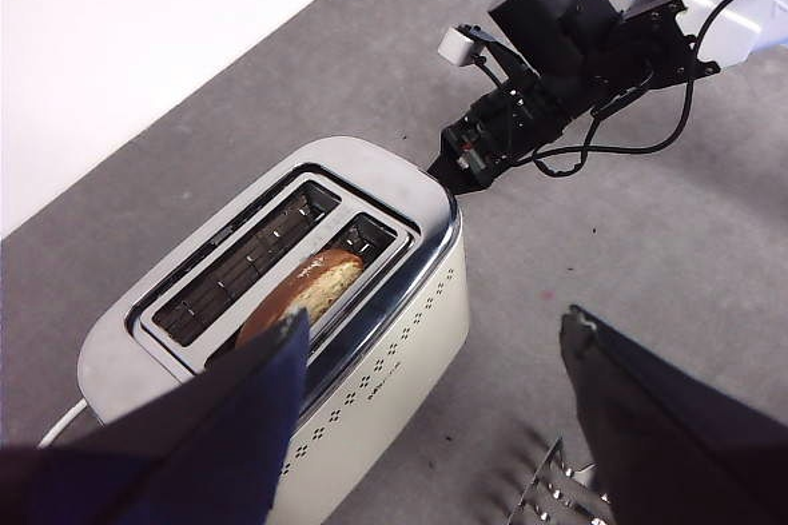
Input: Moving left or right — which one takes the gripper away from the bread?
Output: Right
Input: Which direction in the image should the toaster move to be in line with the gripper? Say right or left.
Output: Right
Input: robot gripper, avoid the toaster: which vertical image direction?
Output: Up
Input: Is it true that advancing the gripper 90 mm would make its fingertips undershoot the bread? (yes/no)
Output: Yes
